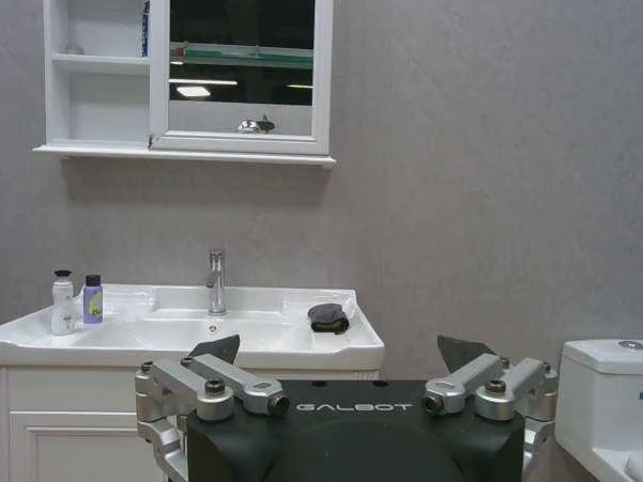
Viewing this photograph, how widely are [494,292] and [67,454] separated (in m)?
1.174

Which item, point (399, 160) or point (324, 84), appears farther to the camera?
point (399, 160)

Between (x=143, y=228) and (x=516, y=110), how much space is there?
1160 millimetres

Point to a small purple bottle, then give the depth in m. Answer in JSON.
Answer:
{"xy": [92, 298], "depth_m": 1.028}

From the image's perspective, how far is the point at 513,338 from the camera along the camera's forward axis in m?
1.300

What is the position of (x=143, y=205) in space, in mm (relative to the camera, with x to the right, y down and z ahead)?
(-517, -103, 1205)

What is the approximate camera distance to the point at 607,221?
1286mm

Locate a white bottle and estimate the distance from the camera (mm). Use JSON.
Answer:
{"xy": [62, 302], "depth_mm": 918}

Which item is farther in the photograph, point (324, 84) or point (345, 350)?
point (324, 84)

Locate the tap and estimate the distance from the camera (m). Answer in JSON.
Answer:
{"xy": [215, 280], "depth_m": 1.148}

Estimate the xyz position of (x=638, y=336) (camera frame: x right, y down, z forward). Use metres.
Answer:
(1.016, 0.306, 1.317)

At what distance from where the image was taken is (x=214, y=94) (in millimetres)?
1118

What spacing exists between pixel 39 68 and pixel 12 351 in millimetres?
826

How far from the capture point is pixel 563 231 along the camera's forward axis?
128.2cm

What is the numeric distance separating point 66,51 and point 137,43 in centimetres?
18.6

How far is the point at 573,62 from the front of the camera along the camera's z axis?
124.4cm

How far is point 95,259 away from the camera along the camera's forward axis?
3.960ft

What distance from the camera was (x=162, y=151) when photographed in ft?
3.595

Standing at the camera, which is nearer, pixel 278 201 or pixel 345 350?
pixel 345 350

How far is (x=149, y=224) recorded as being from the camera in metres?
1.210
